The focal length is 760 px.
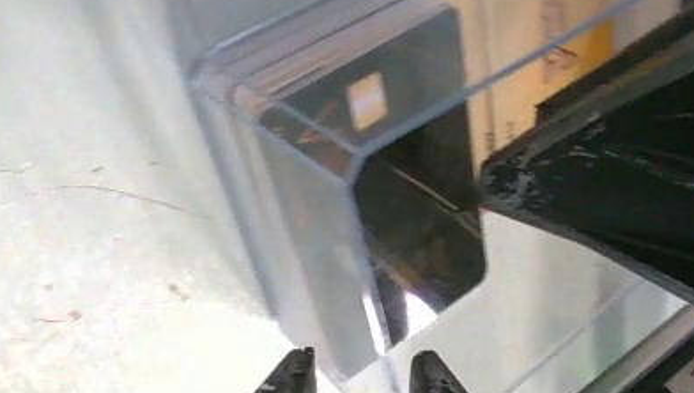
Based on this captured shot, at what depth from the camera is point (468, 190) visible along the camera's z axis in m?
0.20

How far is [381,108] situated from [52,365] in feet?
0.33

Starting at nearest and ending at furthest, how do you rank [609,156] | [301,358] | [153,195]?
[301,358]
[609,156]
[153,195]

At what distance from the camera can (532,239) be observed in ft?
0.95

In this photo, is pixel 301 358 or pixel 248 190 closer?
pixel 301 358

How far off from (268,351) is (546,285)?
0.14 m

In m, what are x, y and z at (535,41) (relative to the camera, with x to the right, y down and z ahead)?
(0.049, -0.040, 0.200)

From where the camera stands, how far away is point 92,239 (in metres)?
0.18

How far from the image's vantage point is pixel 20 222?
6.47 inches

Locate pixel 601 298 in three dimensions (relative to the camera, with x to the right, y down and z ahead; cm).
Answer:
(11.7, 4.7, 34.4)

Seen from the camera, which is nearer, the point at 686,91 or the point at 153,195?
the point at 686,91

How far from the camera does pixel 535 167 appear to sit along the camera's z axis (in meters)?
0.17

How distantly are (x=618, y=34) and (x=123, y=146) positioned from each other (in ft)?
0.49

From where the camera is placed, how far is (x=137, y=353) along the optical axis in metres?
0.20

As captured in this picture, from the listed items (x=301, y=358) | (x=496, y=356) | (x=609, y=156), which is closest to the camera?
(x=301, y=358)

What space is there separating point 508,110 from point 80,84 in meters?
0.11

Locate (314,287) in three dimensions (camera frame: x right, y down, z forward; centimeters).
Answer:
(-0.8, 2.3, 18.7)

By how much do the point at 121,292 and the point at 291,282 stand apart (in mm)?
42

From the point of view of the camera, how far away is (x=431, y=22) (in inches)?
6.86

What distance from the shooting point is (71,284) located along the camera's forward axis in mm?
178

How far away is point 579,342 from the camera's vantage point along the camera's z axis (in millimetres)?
351
